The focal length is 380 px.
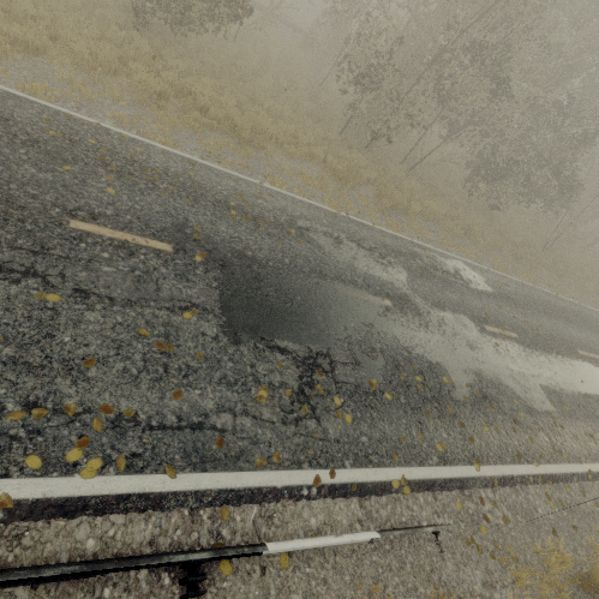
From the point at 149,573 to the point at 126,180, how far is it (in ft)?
19.8

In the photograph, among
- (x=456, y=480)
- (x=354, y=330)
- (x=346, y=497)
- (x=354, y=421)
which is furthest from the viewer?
(x=354, y=330)

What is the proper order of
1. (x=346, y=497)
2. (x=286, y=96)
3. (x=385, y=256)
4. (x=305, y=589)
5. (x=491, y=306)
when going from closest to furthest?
(x=305, y=589), (x=346, y=497), (x=385, y=256), (x=491, y=306), (x=286, y=96)

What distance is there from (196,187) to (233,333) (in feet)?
12.3

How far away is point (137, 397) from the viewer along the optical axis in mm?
4215

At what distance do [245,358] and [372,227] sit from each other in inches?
296

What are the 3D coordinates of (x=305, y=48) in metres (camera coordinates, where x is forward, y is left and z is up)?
(27.51, -0.28, 17.51)

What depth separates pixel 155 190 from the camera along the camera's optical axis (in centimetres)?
702

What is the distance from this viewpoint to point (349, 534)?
4639 mm

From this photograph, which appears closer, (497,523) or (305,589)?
(305,589)

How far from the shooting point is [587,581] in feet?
20.8

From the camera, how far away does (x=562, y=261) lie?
2278 cm

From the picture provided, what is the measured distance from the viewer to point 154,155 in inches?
313

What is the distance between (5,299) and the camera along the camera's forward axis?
4.08 meters

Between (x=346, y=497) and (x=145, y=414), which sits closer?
(x=145, y=414)

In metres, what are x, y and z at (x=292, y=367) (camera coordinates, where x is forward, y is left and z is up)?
(5.84, 0.13, -1.05)

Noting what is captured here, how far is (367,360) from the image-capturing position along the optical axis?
22.8 feet

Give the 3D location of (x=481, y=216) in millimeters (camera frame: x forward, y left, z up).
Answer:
(19852, -8837, 4030)

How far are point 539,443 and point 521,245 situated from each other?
46.3 feet

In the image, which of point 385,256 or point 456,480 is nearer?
point 456,480

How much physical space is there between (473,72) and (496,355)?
10.8 m

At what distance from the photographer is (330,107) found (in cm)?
1924

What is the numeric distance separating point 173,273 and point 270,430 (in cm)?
276
